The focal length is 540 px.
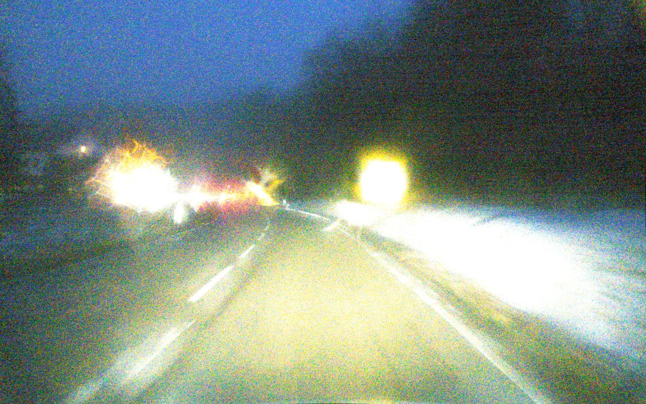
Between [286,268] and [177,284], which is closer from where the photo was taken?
[177,284]

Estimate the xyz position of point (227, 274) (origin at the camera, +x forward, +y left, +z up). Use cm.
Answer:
(1093, 203, -146)

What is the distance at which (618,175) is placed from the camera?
11.7m

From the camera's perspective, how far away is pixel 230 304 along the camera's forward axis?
25.7 ft

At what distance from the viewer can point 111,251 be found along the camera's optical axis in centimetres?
1516

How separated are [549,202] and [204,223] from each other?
20439mm

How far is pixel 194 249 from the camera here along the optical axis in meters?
16.0

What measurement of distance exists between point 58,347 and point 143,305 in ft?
6.84

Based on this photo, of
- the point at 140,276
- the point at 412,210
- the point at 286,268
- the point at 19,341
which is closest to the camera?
the point at 19,341

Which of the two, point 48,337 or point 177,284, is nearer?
point 48,337

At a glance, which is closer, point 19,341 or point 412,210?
point 19,341

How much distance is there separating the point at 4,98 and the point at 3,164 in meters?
7.43

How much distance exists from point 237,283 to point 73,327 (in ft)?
12.4

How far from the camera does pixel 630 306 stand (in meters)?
6.32

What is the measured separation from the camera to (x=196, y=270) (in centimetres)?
1151

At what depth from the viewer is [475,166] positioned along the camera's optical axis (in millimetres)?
24493

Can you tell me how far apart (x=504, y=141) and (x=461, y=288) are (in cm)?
1333

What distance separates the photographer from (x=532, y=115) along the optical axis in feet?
59.8

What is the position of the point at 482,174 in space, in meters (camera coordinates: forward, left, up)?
(24.15, -6.87, 1.04)

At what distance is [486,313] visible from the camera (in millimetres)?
6824

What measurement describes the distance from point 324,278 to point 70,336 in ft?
17.2

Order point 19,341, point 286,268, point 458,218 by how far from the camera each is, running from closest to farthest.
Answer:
point 19,341 → point 286,268 → point 458,218

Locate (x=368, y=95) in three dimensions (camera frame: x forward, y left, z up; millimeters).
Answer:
(26653, -1964, 4811)
